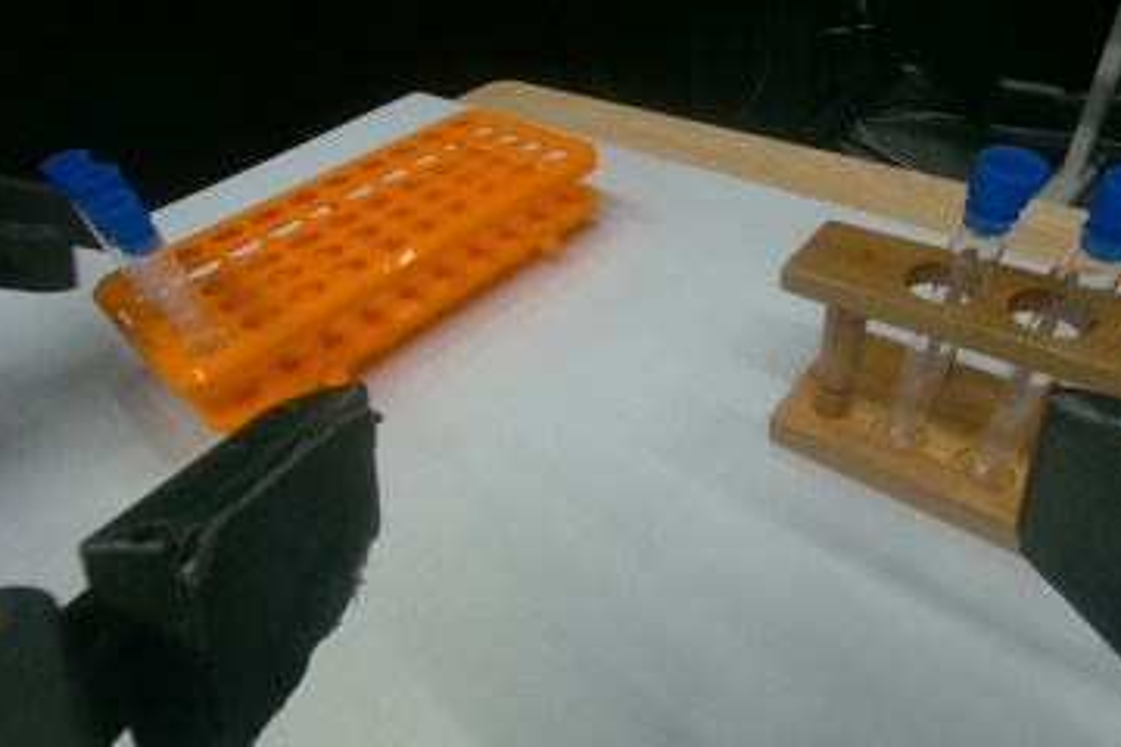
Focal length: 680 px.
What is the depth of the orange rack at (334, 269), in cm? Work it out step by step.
Physical size ~ 23.7 cm
Opposite edges: (152, 363), (594, 155)
Size in the image = sqrt((594 - 152)**2 + (363 - 155)**2) = 488 px
Depth = focal length * physical size / size in the image = 680 * 23.7 / 488 = 33.0 cm
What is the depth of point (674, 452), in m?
0.275
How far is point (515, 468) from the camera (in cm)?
27.9
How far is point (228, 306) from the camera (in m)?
0.309
